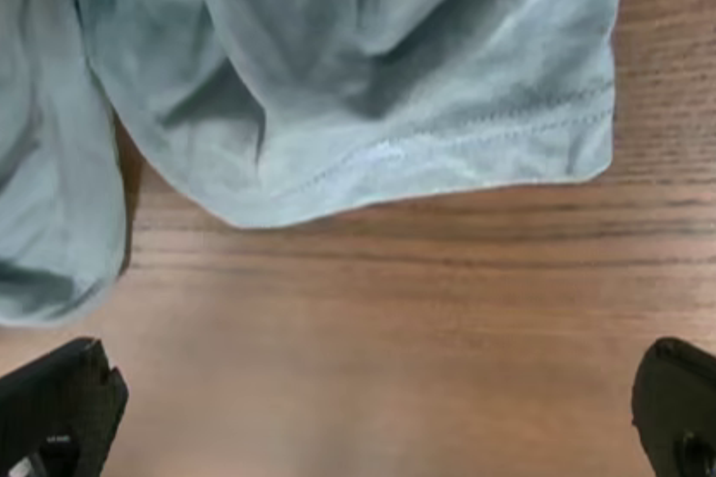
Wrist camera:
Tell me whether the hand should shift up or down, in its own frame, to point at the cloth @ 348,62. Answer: Up.
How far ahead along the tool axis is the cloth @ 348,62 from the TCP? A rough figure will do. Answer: Around 0.06 meters.
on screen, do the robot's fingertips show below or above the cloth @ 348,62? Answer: Below.
